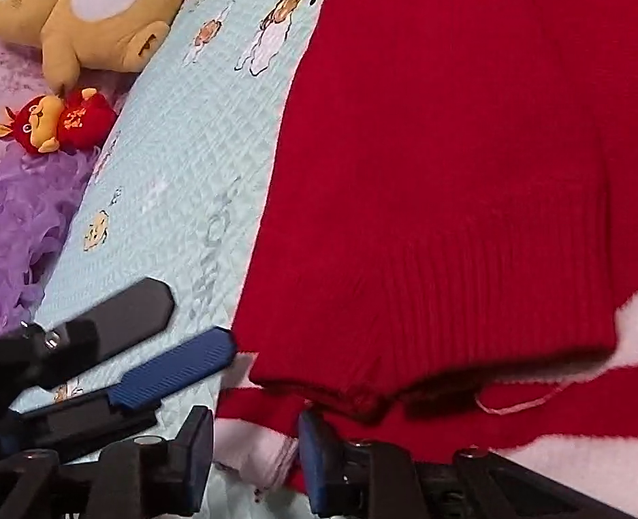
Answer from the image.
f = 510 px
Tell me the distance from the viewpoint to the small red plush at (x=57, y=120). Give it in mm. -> 1114 mm
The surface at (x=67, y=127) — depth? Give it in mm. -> 1111 mm
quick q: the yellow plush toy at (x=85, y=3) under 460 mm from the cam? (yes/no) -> no
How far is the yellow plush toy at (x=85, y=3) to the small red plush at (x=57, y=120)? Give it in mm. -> 346 mm
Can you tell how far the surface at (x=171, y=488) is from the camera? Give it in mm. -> 84 mm
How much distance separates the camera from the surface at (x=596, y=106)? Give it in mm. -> 130 mm
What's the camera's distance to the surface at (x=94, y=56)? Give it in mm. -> 1191 mm
